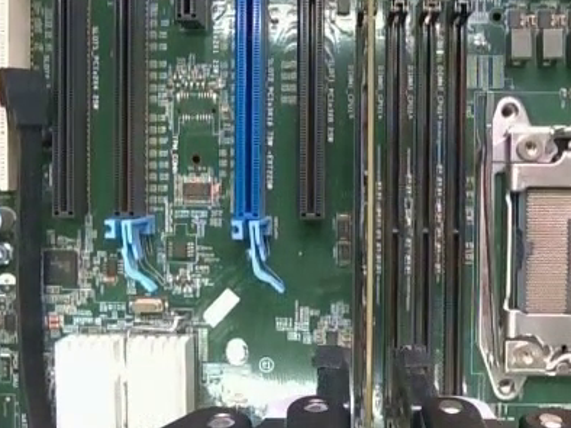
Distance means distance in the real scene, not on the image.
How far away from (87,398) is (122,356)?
0.056ft

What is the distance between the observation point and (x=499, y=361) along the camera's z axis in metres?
0.19

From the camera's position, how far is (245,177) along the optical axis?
192 mm

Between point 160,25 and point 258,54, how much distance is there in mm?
38

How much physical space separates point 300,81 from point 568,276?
112 mm

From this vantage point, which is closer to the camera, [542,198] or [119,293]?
[542,198]

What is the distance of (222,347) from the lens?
203 mm

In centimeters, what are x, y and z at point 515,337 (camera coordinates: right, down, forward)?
(7.7, 4.1, 18.6)

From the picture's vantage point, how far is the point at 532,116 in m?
0.19

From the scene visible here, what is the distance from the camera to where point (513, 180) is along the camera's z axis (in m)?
0.18

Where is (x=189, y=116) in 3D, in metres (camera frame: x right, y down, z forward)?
(-0.033, -0.034, 0.199)

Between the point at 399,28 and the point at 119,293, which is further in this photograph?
the point at 119,293

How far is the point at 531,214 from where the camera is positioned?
0.19 meters

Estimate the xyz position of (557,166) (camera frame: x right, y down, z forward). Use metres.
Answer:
(0.090, -0.016, 0.181)

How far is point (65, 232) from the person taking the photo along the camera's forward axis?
0.21 metres

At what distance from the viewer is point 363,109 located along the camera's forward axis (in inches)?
7.51

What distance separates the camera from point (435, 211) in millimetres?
190

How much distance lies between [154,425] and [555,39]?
18.5 centimetres

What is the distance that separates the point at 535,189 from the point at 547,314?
0.04 meters

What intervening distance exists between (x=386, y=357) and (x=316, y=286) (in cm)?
3.3
